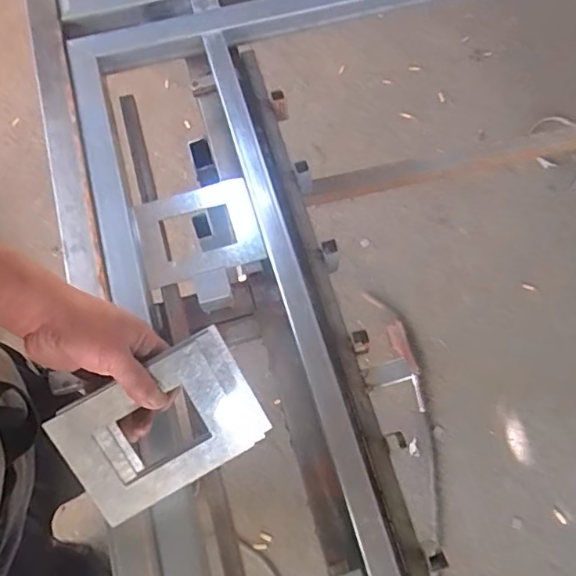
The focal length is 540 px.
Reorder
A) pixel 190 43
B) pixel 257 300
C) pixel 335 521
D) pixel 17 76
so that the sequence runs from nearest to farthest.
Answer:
pixel 335 521, pixel 257 300, pixel 190 43, pixel 17 76

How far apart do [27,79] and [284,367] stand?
4.946 feet

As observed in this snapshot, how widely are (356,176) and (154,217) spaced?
0.311 metres

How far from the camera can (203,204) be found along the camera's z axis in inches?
27.41

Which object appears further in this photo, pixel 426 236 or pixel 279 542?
pixel 426 236

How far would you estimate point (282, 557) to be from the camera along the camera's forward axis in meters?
1.243

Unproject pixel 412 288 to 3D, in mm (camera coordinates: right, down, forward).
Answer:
(339, 1, 1455)

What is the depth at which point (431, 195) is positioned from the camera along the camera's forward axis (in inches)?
60.35

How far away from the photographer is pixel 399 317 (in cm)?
141.7

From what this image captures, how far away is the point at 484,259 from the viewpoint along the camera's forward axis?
1.475m

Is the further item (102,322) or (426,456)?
(426,456)

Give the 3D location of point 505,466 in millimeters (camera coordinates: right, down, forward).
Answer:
(531, 437, 1308)

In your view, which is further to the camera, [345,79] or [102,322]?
[345,79]

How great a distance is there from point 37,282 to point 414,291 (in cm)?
115.0

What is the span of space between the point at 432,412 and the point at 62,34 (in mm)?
1127

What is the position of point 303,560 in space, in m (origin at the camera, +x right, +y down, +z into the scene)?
(0.035, 0.630, 1.236)

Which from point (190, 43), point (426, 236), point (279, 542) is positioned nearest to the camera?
point (190, 43)

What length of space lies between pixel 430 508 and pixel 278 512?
0.369 m

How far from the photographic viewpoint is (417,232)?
4.958ft

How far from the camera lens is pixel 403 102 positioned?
5.505 feet

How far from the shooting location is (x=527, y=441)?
1.317 meters

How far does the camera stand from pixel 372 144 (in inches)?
65.08

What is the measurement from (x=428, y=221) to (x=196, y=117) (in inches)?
30.22
